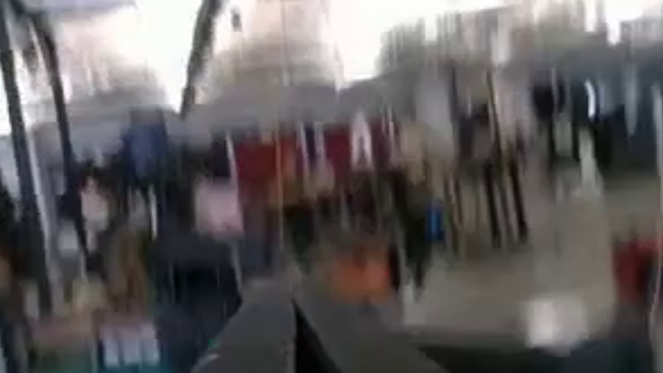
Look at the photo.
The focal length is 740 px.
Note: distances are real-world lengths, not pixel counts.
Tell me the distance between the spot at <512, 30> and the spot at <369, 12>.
Approx. 0.79 m
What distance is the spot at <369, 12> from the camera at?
Approx. 4.30 m
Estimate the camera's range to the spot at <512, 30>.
Approx. 4.32 m
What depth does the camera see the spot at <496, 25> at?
Approx. 4.32 m
